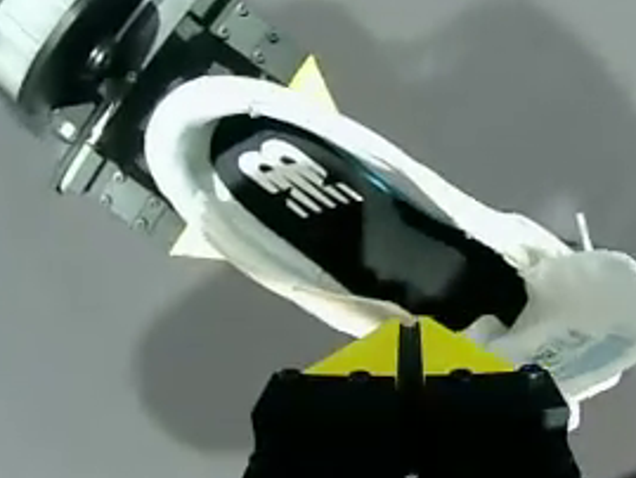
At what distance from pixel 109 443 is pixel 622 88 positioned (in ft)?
1.417

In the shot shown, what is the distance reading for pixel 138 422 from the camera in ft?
1.024

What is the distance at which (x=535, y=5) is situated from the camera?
274 millimetres

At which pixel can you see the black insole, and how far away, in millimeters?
(332, 221), 254 millimeters

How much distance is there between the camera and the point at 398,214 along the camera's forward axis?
24.9cm

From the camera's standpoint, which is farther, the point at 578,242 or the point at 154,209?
the point at 578,242

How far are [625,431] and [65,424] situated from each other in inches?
16.16

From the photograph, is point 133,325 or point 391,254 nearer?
point 391,254

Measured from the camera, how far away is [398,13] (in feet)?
0.907

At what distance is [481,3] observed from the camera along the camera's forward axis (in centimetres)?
27.5

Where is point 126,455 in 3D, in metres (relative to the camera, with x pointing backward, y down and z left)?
(-0.316, 0.157, 0.139)

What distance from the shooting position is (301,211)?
0.833 feet

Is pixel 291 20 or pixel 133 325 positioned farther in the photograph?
pixel 133 325

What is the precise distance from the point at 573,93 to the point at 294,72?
0.605 feet

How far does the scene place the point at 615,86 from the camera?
0.923ft

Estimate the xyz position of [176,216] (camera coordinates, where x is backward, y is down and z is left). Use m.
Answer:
(-0.237, -0.009, 0.069)

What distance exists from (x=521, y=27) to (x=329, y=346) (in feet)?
0.765

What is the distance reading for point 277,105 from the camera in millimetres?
195
